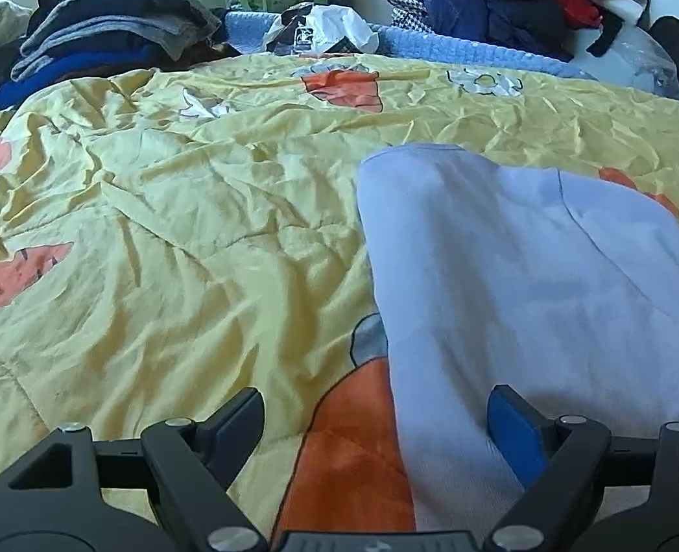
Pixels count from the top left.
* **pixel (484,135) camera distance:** 40 cm.
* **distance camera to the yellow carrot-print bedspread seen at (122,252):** 26 cm.
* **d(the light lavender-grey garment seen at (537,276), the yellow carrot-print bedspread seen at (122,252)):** 22 cm.
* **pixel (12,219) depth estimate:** 28 cm.
